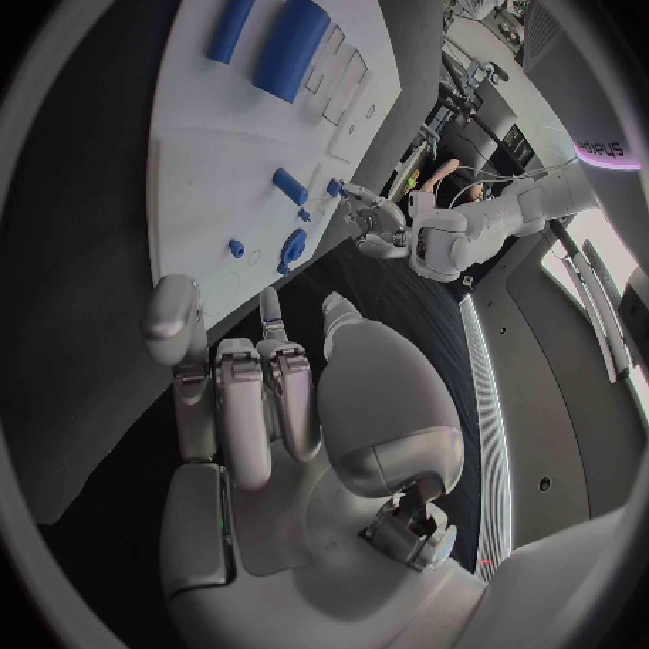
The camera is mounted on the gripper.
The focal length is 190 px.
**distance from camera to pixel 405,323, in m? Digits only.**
1.405

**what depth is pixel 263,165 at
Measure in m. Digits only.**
0.145

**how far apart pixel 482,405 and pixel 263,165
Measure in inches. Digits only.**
83.3

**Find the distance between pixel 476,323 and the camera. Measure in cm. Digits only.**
209.9

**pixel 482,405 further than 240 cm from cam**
No.

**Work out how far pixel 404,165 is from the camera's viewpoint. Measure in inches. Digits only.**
55.3

